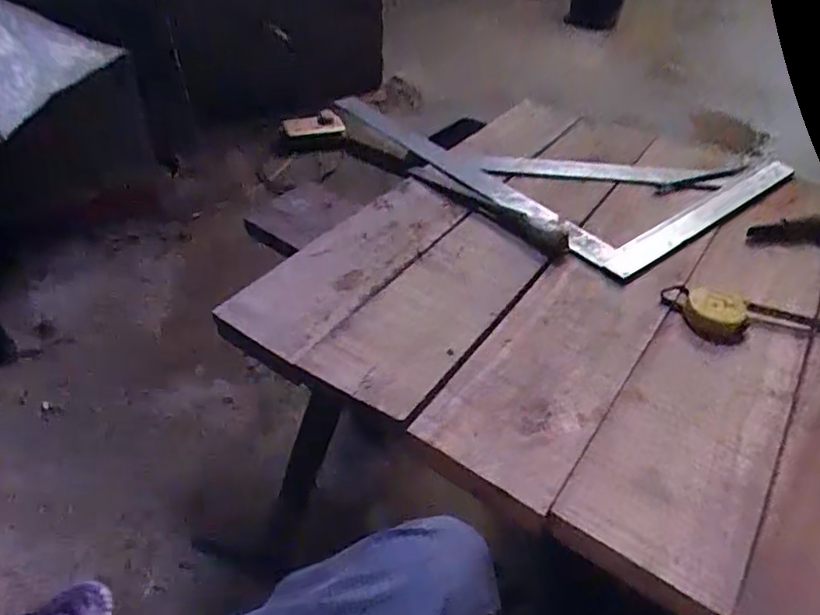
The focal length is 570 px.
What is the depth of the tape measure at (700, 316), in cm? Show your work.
Edge pixels: (660, 301), (749, 322)
Real span ≈ 9.4 cm
Span in pixels = √((749 - 660)² + (322 - 301)²) = 91 px
Depth = focal length × real span / span in pixels = 570 × 9.4 / 91 = 58.9 cm
